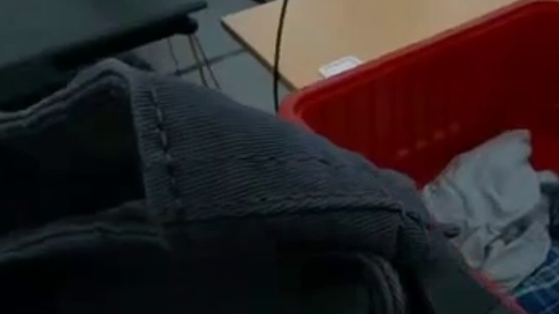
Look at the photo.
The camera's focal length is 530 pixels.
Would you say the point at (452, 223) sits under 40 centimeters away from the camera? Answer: nope
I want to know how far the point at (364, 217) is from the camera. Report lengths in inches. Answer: approx. 3.4 inches
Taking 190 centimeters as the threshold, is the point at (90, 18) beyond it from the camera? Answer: nope
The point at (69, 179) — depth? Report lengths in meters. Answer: approx. 0.116 meters
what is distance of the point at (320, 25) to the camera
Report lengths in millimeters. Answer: approx. 1196 millimeters
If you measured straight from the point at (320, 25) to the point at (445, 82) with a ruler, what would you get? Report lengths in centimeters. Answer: approx. 57.4 centimeters
